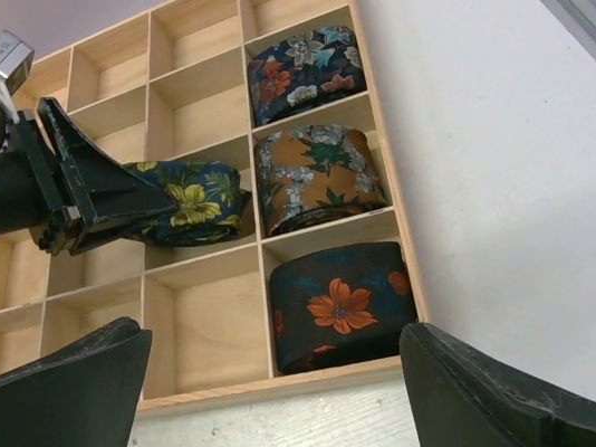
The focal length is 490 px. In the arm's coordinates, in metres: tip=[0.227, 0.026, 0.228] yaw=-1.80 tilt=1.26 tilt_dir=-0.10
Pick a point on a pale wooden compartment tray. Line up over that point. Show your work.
Pale wooden compartment tray: pixel (147, 84)
Spot straight below the gripper: (391, 399)
Gap right in the picture ≈ -0.218 m
Gap up in the picture ≈ 0.318 m
Picture right, in the arm's axes = (cos(yaw), sin(yaw)) = (cos(-1.80), sin(-1.80)) = (-0.227, -0.974)
Picture up, in the arm's axes = (-sin(yaw), cos(yaw)) = (0.974, -0.227)
Move = gap right × picture right + gap up × picture up = -0.218 × (-0.227, -0.974) + 0.318 × (0.974, -0.227) = (0.359, 0.140) m
New position = tip + move = (0.227, 0.026) + (0.359, 0.140) = (0.586, 0.166) m
Distance to move = √(0.359² + 0.140²) = 0.385 m
Lined up already (within 0.02 m)? 0.385 ≥ 0.02, so no
